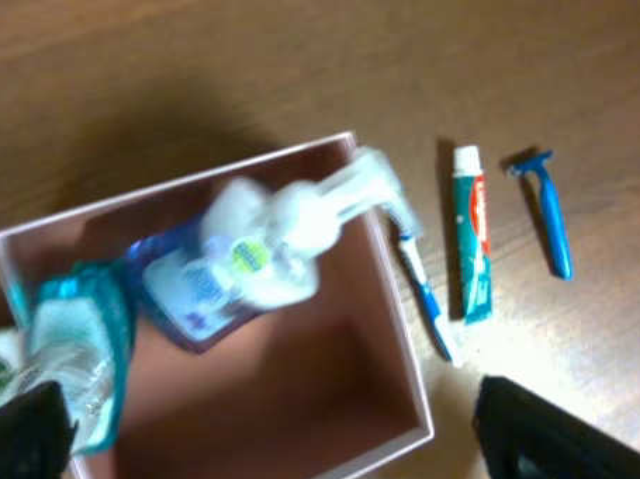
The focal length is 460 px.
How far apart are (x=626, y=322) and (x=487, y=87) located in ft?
0.860

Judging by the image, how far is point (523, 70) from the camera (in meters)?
0.413

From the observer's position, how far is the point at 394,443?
0.948 feet

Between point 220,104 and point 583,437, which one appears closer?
point 583,437

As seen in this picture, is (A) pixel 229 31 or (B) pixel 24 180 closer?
(B) pixel 24 180

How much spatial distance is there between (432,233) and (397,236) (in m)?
0.032

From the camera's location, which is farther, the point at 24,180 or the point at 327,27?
the point at 327,27

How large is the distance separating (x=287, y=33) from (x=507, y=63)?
196 millimetres

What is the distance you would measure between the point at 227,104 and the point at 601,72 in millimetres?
348

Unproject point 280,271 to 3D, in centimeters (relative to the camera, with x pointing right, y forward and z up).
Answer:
(-2.2, 25.5, -1.8)

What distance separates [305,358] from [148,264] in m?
0.144

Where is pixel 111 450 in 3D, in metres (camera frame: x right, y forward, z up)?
(-0.143, 0.300, -0.145)

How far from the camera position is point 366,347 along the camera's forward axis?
349 mm

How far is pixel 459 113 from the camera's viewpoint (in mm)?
392

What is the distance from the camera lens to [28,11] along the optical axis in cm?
28.3

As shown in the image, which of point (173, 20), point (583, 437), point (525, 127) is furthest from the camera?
point (525, 127)

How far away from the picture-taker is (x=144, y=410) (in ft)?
1.024

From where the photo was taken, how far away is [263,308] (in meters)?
0.268

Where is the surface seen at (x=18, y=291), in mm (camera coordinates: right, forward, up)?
(-149, 212, -26)

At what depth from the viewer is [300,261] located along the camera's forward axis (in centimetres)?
25.6

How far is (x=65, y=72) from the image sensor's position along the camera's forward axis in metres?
0.291

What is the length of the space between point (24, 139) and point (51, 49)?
2.48 inches

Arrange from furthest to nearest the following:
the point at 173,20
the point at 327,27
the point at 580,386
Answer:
the point at 580,386 → the point at 327,27 → the point at 173,20
